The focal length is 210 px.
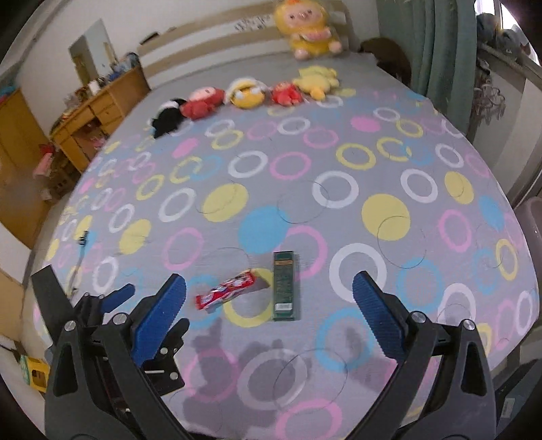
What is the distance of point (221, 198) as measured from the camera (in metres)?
0.48

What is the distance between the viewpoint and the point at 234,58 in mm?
1314

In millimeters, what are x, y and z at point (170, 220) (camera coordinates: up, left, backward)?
(-8, 245, -468)

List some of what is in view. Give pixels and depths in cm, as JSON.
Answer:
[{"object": "box", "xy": [285, 285], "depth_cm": 32.3}]

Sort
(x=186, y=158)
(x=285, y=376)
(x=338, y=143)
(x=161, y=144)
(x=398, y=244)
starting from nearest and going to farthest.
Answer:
(x=285, y=376) → (x=398, y=244) → (x=338, y=143) → (x=186, y=158) → (x=161, y=144)

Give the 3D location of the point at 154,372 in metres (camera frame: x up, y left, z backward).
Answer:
(-0.130, 0.097, -0.117)

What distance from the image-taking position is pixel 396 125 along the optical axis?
54.5 centimetres

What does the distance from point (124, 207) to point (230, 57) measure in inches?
58.35

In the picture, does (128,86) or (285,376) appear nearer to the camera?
(285,376)

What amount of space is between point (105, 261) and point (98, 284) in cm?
7.1

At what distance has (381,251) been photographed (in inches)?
13.35

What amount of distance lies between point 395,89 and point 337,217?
80.5 centimetres

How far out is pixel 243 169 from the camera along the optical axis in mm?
525

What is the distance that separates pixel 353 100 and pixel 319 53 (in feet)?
2.39

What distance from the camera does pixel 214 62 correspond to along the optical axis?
1.32 m

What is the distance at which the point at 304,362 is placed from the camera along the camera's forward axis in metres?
0.26

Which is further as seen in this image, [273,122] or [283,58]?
[283,58]

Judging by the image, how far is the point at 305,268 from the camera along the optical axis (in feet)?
1.15
